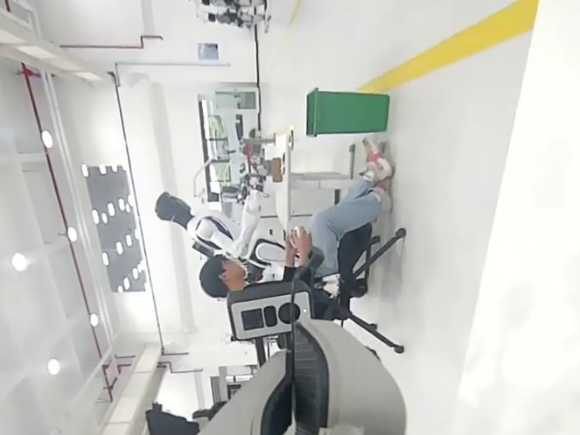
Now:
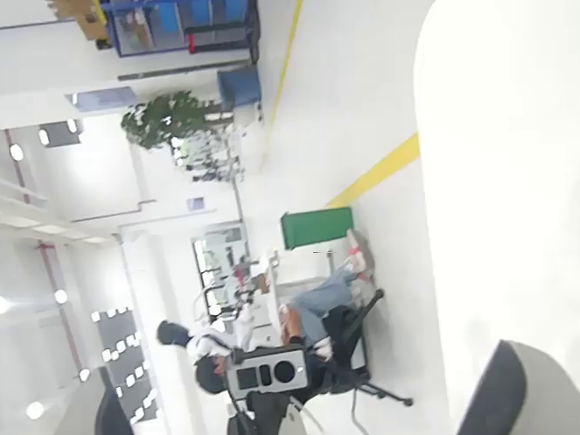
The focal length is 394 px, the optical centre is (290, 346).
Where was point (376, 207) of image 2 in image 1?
[415, 103]
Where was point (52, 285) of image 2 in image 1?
[37, 123]
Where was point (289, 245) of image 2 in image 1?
[311, 130]
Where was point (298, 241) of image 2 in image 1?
[323, 127]
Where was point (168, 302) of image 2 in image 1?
[165, 168]
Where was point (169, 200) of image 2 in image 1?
[177, 41]
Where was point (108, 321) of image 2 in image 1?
[98, 178]
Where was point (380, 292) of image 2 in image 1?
[396, 204]
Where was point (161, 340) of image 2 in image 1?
[159, 213]
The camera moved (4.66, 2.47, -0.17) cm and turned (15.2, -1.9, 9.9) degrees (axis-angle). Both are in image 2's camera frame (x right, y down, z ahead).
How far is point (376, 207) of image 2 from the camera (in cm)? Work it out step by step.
Match in image 1: (415, 103)
Lens distortion: small
With the camera's turn undone = (415, 103) rotated by (-15.2, 1.9, -9.9) degrees = (383, 212)
Shift in x = 383 − 376 = 7 px, too small to triangulate
Depth by eye ≈ 224.3 cm
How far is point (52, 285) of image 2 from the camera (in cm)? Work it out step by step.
Match in image 1: (37, 123)
Lens distortion: small
With the camera's turn undone = (37, 123) rotated by (-15.2, 1.9, -9.9) degrees = (54, 287)
Shift in x = 54 − 52 = 2 px, too small to triangulate
Depth by eye ≈ 653.8 cm
